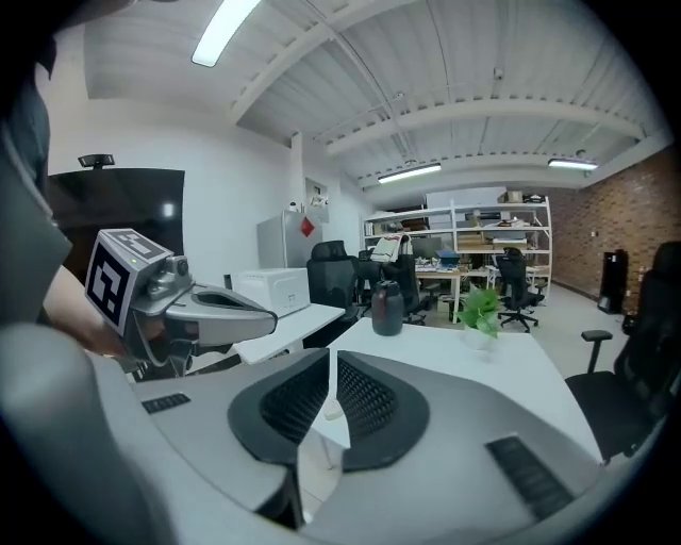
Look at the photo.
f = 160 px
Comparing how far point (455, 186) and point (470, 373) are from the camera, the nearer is point (470, 373).
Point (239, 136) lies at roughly 5 ft from the camera.
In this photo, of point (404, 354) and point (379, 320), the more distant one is point (379, 320).
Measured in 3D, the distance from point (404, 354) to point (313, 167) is 8 ft.
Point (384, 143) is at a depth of 7 ft.
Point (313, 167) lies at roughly 7 ft from the camera.
